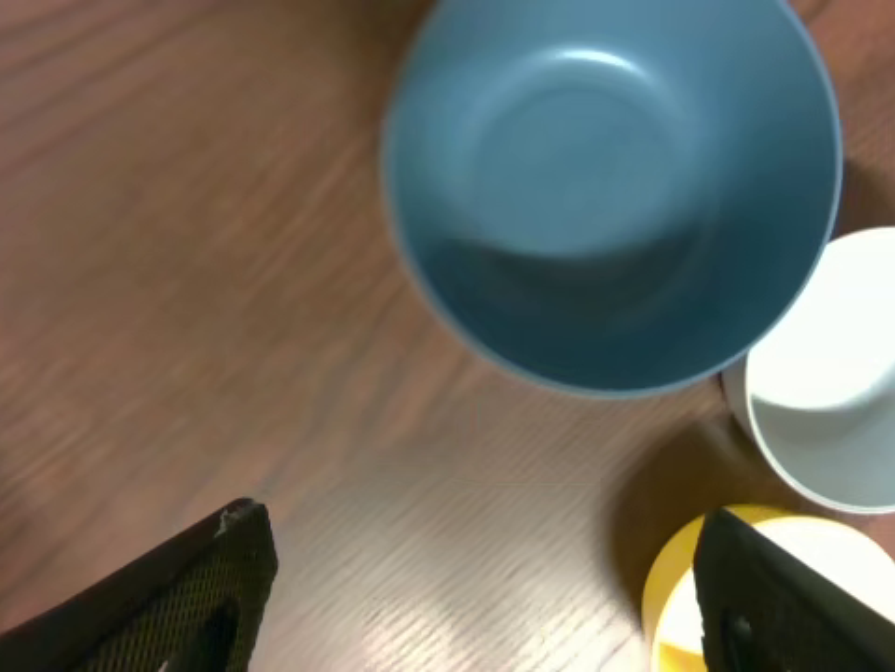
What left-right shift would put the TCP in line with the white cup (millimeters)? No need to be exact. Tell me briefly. 198 mm right, approximately.
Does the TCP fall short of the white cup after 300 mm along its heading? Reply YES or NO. NO.
